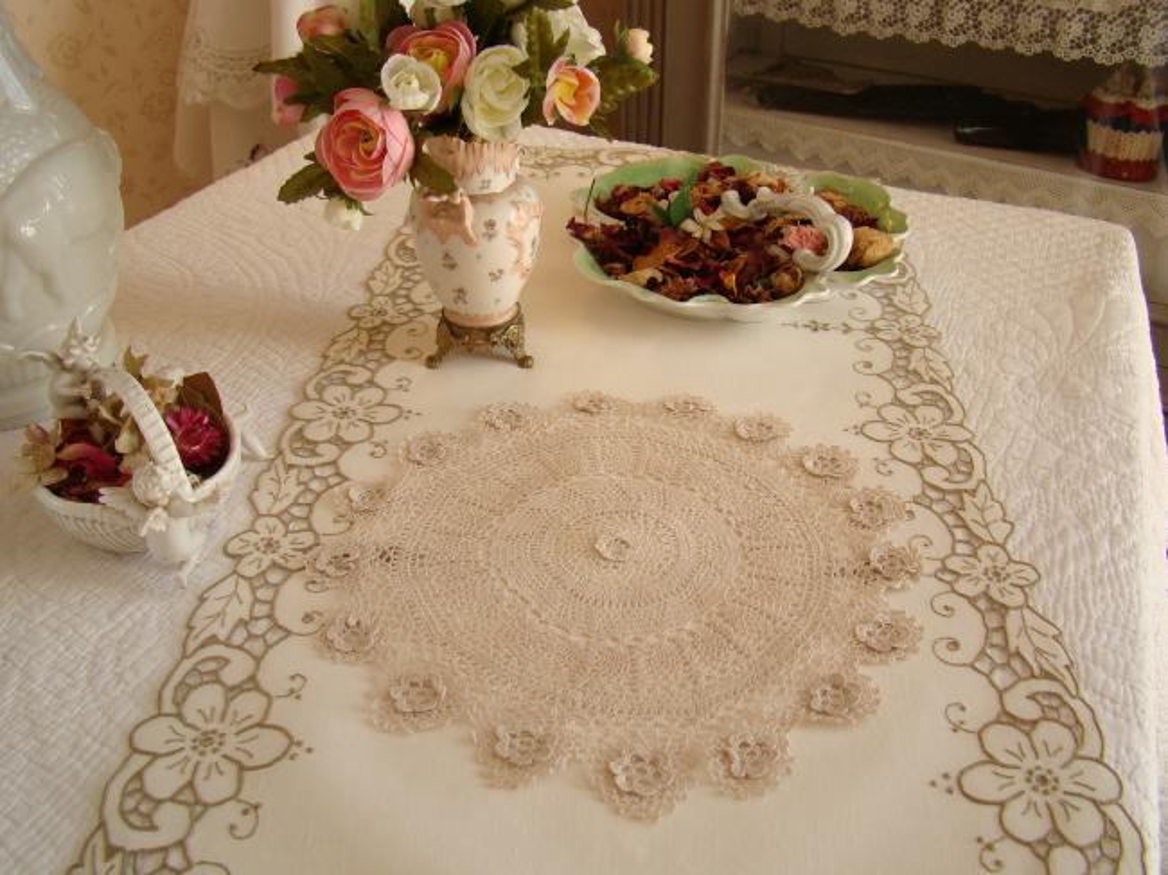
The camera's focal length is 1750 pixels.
[request] Could you tell me how long the crochet doily at (619, 593) is in the real world? (in meters)
[reply] 0.383 m.
[request] Width of the ceramic flower vase at (478, 245) greater than 0.04 m? Write 1 for yes and 0 for no.
[reply] 1
[request] Tell me the distance between the camera and the white porcelain basket. (in meters)
[reply] 1.086 m.
[request] Camera-to-ceramic flower vase at (478, 245) range? (in meters)
[reply] 1.250 m.
[request] Estimate the camera's range to the basket handle at (150, 426). (in meters)
[reply] 1.065 m.
